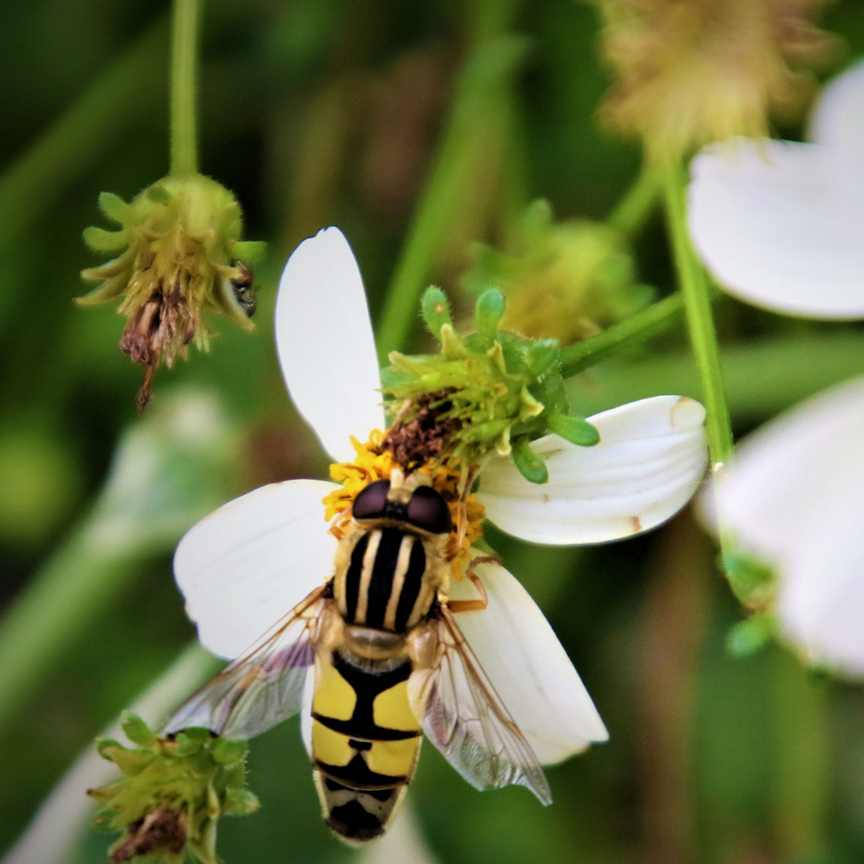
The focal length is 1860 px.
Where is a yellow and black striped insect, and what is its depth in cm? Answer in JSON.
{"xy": [375, 670], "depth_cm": 7.2}
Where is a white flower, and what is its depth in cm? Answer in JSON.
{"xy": [348, 407], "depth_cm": 7.0}
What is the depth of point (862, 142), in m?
0.057
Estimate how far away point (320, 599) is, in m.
0.074
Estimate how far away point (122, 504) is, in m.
0.094
